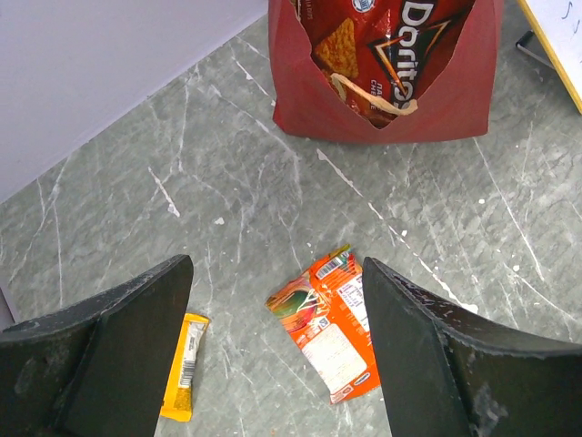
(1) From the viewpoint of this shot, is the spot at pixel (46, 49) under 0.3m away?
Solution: No.
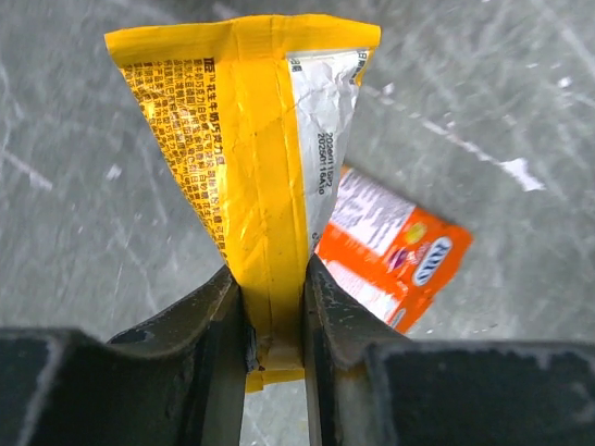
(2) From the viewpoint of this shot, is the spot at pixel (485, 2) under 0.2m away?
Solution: No.
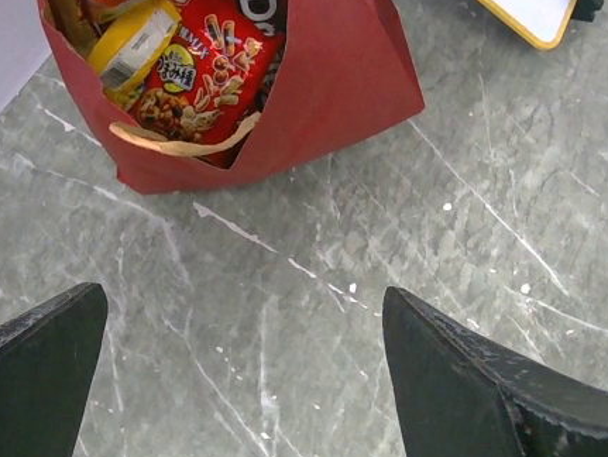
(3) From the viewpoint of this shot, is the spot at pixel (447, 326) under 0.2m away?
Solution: Yes.
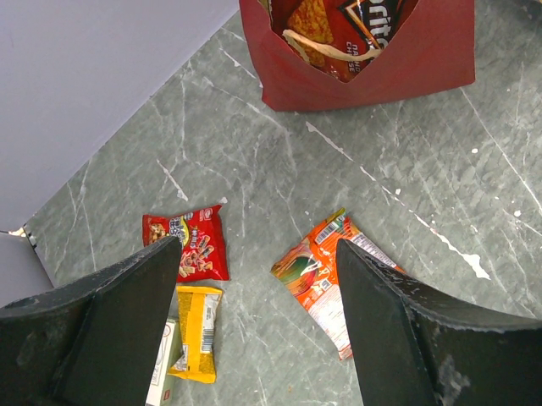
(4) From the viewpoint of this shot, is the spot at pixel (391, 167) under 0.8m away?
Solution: Yes.
